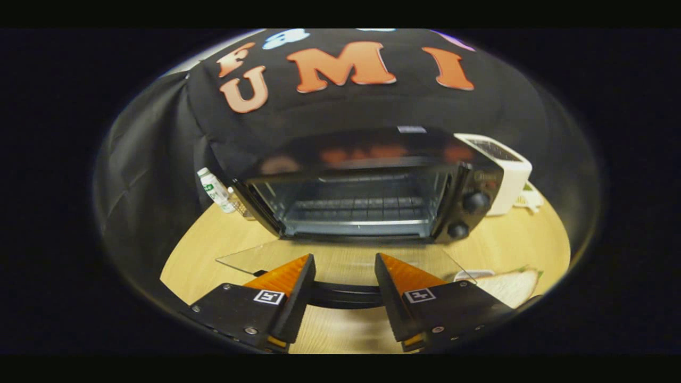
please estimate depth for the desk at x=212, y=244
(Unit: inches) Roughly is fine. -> The photo places the desk at x=212, y=244 at a depth of 15 inches.
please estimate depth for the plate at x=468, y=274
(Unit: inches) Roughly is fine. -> The photo places the plate at x=468, y=274 at a depth of 8 inches.
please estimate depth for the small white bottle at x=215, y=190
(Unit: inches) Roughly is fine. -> The photo places the small white bottle at x=215, y=190 at a depth of 17 inches.
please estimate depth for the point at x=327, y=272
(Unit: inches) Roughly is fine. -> The photo places the point at x=327, y=272 at a depth of 11 inches.
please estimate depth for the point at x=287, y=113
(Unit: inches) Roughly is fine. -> The photo places the point at x=287, y=113 at a depth of 23 inches.
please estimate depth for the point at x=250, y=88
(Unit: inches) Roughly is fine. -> The photo places the point at x=250, y=88 at a depth of 20 inches.
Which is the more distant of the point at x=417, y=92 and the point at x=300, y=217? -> Comparing the point at x=417, y=92 with the point at x=300, y=217, the object at greater depth is the point at x=417, y=92.
